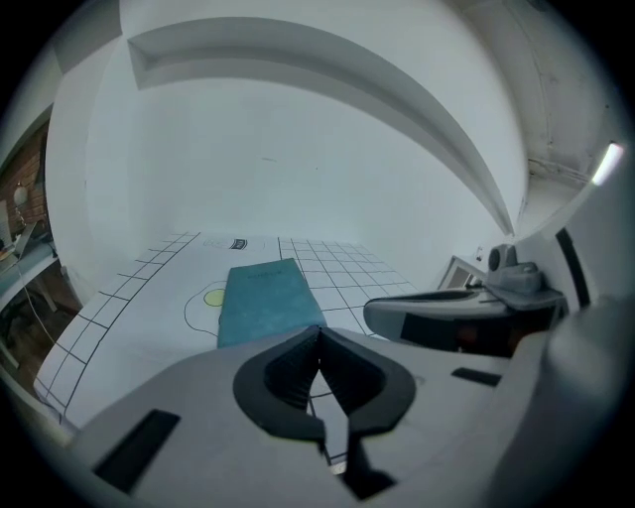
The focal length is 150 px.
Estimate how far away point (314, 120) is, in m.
0.428
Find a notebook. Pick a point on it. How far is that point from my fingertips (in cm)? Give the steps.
Where the fingertips would meet: pixel (328, 322), depth ≈ 11.0 cm
Notebook: pixel (263, 299), depth ≈ 23.4 cm
Ahead = object depth - fingertip depth = 23.4 - 11.0 = 12.4 cm
Right of the fingertips ≈ -9.8 cm
Down from the fingertips ≈ 2.2 cm
Straight-line distance = sqrt(ahead^2 + right^2 + down^2) = sqrt(12.4^2 + (-9.8)^2 + 2.2^2) = 16.0 cm
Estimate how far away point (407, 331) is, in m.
0.084
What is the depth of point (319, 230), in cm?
62.1
